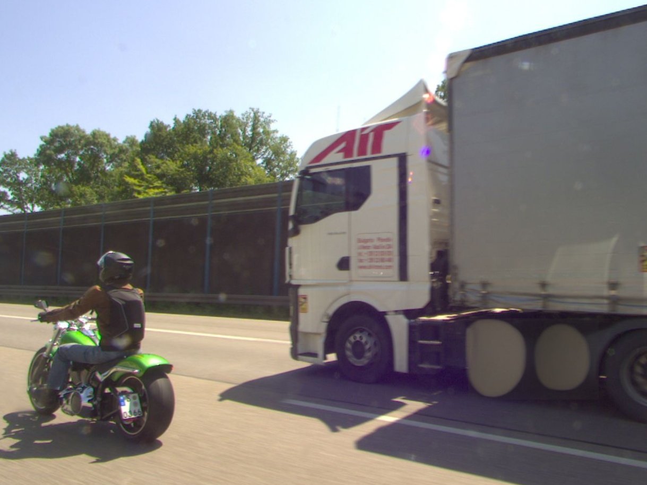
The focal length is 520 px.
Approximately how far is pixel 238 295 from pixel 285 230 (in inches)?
116

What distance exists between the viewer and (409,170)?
668 cm

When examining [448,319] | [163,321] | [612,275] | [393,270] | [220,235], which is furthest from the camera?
[220,235]

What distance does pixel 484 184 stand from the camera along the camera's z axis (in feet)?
19.4

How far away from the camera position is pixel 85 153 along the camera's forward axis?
75.4m

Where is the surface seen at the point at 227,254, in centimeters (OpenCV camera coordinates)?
(-389, 48, 2199)

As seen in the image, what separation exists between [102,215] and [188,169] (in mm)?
32965

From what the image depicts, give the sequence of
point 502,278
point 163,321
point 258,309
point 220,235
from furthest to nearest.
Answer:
point 220,235 → point 258,309 → point 502,278 → point 163,321

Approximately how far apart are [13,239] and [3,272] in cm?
216

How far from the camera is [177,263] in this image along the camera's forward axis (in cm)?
2391

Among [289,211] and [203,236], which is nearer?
[289,211]

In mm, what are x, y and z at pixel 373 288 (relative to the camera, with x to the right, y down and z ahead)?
(675, 599, 6939)

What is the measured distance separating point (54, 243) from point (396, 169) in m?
28.5

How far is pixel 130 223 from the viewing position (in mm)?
26314

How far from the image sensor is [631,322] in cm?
524

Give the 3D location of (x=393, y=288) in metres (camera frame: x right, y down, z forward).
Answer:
(0.91, 0.58, 6.73)

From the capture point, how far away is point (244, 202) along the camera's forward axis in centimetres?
2163

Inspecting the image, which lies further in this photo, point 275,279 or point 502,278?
point 275,279

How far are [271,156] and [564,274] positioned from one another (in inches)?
2445

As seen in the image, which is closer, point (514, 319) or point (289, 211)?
point (514, 319)

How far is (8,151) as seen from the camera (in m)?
73.0

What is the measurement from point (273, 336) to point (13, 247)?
27.4 metres

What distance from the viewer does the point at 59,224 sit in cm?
3070
